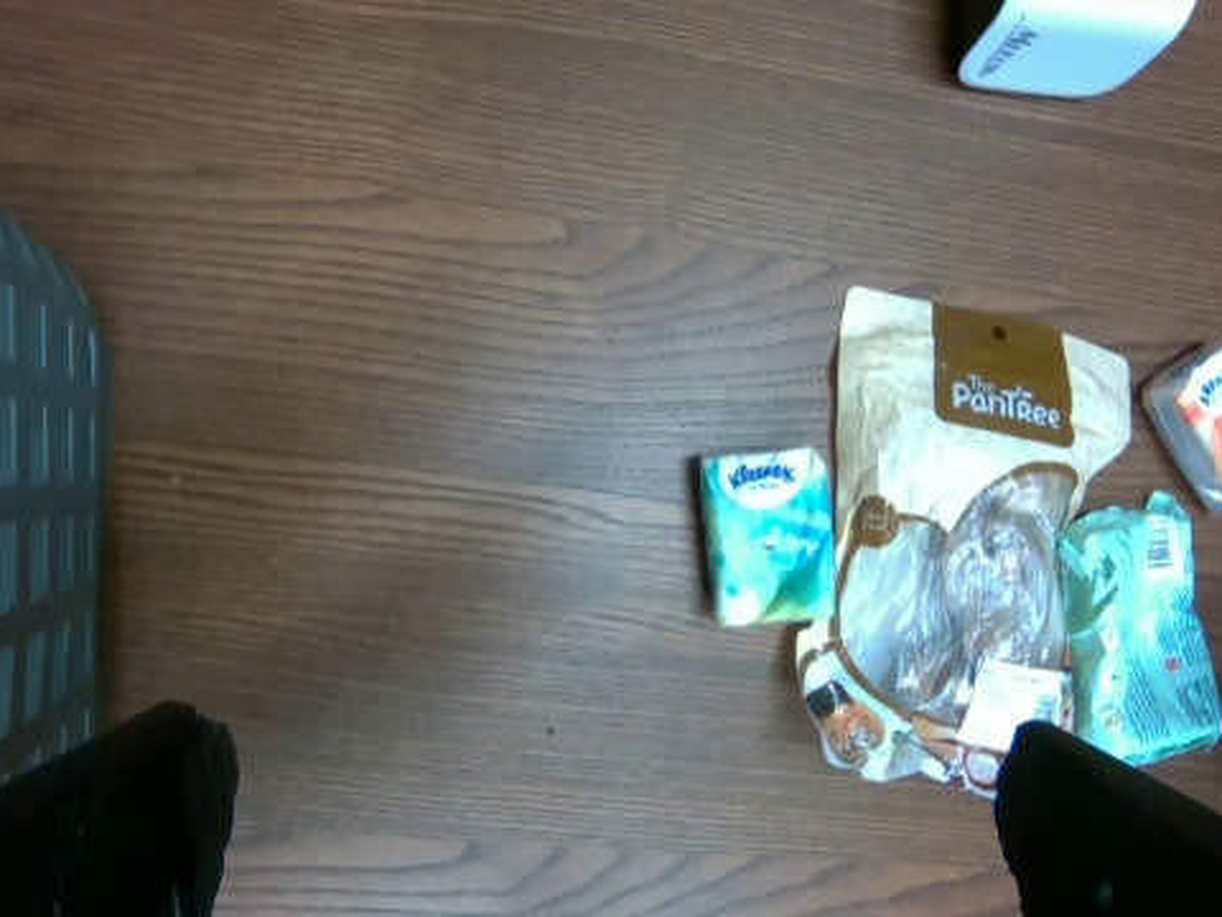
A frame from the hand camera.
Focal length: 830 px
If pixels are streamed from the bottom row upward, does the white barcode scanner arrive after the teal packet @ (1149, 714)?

yes

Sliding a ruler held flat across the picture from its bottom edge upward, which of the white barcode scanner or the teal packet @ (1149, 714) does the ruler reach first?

the teal packet

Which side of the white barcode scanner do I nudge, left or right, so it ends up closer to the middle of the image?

right

